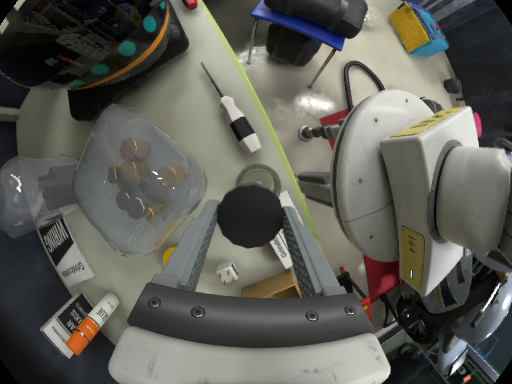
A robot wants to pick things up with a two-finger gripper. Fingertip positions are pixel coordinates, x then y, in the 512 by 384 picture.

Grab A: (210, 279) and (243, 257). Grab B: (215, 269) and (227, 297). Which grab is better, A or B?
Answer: A

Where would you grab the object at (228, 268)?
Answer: [[215, 274], [241, 265]]

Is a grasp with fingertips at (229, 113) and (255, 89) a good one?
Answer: No

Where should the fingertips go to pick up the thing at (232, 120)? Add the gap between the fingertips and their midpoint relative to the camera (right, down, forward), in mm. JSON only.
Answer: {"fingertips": [[214, 111], [239, 97]], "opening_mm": 43, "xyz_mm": [-45, -135, 259]}

